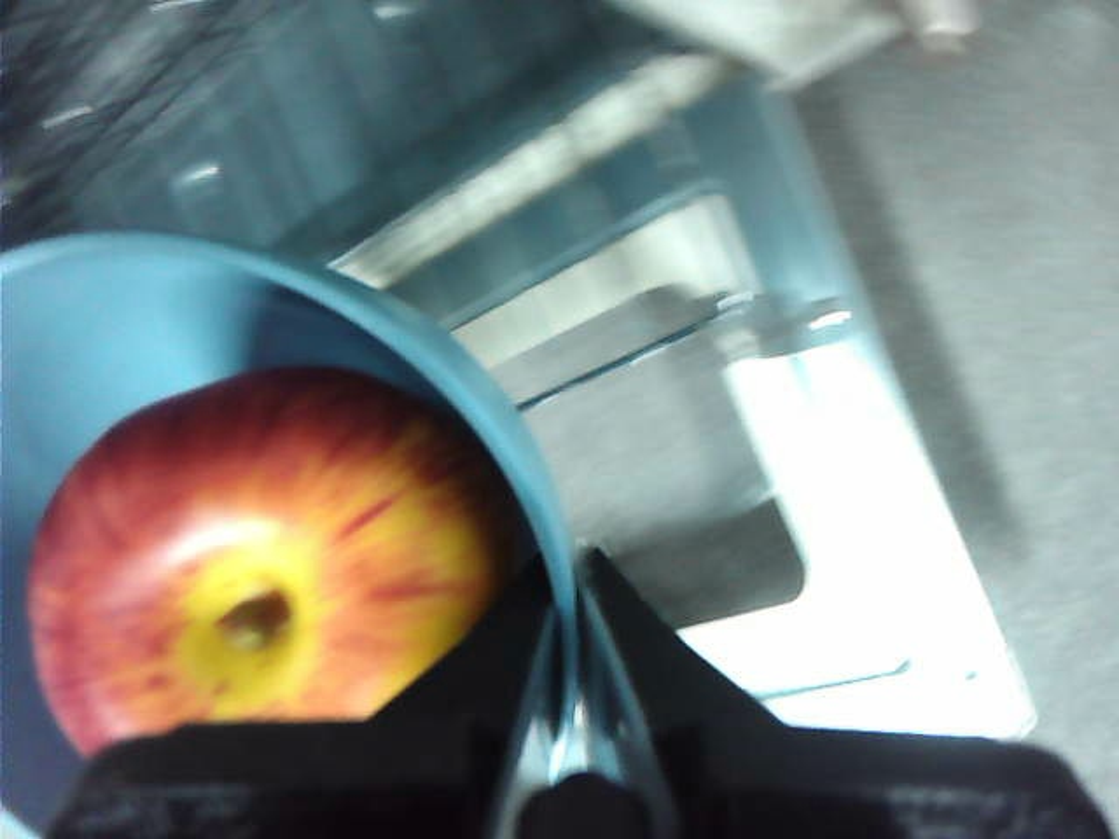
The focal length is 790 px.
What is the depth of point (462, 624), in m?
0.114
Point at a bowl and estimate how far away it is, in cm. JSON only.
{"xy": [499, 439], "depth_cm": 9.9}
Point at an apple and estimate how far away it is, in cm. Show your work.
Location: (264, 586)
Edges: (28, 583), (505, 517)
Size in the image = sqrt((505 - 28)**2 + (583 - 517)**2) = 482 px
Actual size ~ 7.2 cm
Distance from the camera = focal length * actual size / size in the image = 790 * 7.2 / 482 = 11.8 cm
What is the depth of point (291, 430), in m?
0.117
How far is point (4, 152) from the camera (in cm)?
32.8
